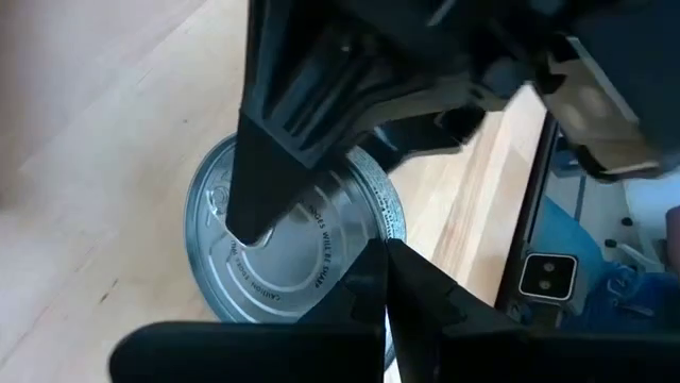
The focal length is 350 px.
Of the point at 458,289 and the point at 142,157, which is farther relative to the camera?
the point at 142,157

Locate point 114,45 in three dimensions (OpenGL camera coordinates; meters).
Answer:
(-0.115, 0.075, -0.171)

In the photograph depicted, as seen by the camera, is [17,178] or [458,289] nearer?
[458,289]

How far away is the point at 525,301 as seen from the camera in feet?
1.005

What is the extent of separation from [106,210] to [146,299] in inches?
1.83

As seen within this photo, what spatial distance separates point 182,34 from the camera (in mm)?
190

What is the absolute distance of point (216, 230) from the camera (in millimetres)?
127

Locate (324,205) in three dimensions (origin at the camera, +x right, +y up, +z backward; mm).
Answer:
(-6, -3, -115)

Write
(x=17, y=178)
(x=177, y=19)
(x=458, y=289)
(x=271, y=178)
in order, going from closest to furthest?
(x=458, y=289), (x=271, y=178), (x=17, y=178), (x=177, y=19)

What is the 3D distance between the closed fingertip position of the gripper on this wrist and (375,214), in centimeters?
1.3

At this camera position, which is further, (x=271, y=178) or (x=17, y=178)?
(x=17, y=178)

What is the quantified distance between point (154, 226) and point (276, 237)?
0.087m

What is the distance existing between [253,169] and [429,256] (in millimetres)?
208

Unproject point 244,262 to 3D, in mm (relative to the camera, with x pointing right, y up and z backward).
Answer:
(-36, -24, -125)

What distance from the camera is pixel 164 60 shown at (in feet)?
0.602

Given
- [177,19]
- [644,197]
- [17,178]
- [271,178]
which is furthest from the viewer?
[644,197]

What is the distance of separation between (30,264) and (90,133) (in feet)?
0.204

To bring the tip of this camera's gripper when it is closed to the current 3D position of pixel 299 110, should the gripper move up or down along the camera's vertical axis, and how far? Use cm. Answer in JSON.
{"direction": "up", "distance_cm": 4.1}

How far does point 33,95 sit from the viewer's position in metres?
0.151

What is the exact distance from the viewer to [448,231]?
0.962 ft

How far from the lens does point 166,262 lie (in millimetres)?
172

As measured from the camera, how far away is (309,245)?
0.387 ft

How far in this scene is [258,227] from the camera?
0.109 metres

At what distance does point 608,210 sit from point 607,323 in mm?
2332

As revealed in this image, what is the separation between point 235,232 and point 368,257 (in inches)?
1.93

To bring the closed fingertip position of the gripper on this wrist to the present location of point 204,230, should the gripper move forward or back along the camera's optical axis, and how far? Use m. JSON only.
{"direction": "forward", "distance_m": 0.019}

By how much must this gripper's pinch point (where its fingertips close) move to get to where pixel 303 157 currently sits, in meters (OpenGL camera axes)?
(-0.021, 0.029, 0.016)
